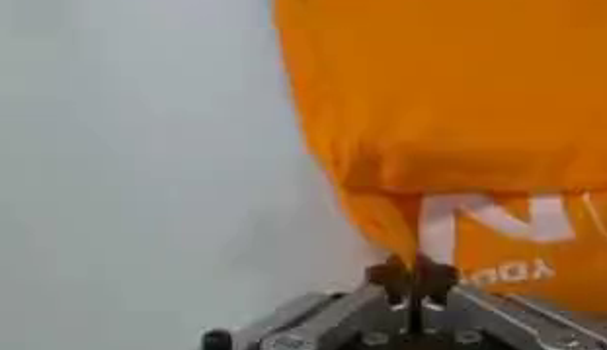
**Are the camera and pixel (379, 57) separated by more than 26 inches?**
No

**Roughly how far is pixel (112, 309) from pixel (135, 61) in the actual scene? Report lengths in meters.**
Around 0.188 meters, point to point.

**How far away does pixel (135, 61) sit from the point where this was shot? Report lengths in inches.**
15.3 inches or so.

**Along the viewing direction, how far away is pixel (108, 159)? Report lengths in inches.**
I'd estimate 12.3 inches.

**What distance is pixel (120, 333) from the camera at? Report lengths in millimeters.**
234 millimeters or so.

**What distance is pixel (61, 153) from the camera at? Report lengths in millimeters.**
Looks like 319 millimeters.

